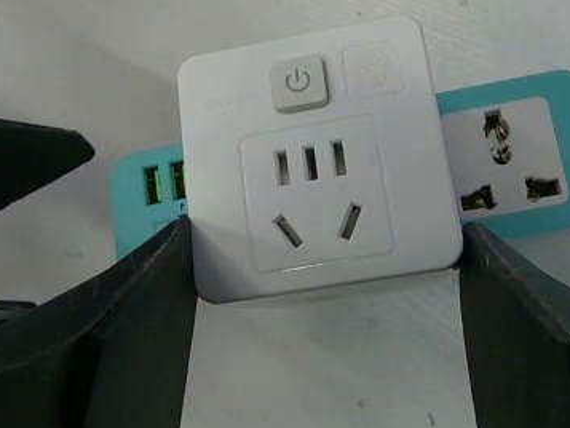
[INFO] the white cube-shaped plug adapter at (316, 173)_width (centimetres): 5.7
